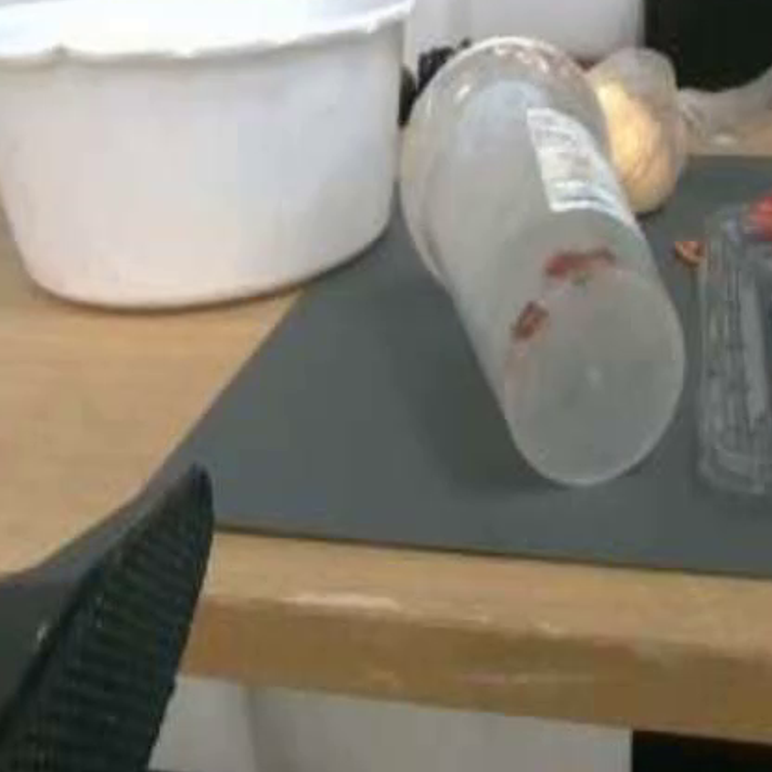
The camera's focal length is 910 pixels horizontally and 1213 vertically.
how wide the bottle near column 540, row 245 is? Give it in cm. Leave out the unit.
6.7
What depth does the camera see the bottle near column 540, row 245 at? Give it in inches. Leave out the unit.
10.7
